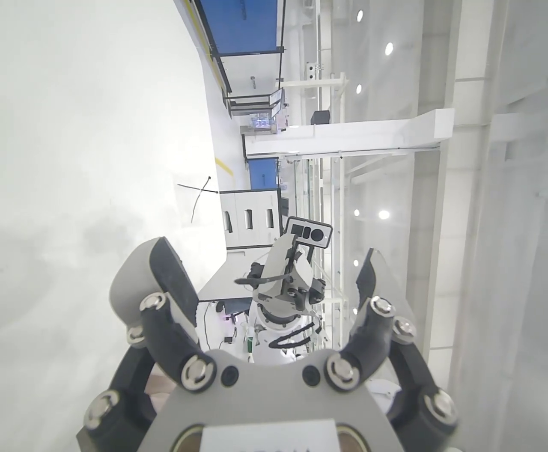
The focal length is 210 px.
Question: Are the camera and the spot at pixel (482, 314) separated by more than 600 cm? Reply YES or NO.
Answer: NO.

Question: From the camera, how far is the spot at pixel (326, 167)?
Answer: 511 cm.

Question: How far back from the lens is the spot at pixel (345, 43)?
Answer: 441 cm.

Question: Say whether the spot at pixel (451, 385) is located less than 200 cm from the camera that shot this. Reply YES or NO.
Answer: NO.

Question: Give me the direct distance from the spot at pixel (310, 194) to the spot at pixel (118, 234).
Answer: 538 cm.

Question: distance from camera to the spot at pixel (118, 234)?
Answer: 20 cm.

